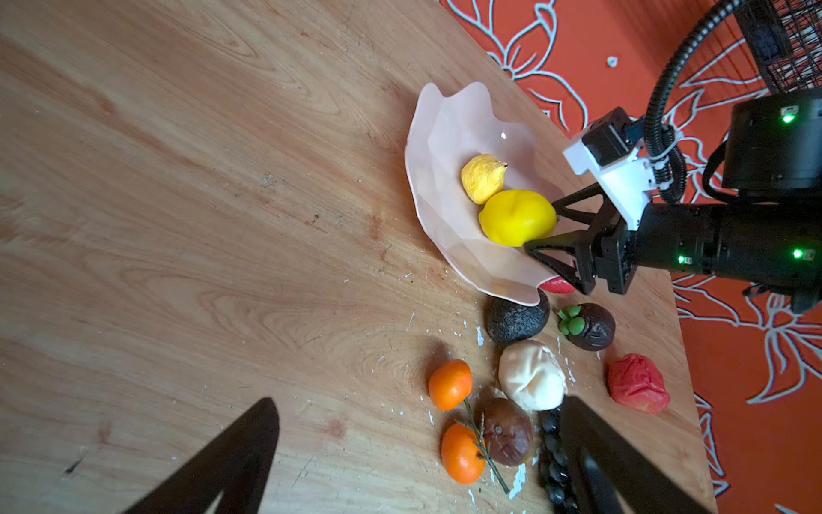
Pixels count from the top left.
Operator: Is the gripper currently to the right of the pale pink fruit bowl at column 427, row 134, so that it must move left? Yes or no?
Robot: no
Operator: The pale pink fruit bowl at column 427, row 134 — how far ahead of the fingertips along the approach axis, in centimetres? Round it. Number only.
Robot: 28
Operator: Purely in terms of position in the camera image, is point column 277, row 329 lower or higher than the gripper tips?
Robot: higher
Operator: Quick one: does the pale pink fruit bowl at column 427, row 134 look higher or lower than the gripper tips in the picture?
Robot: higher
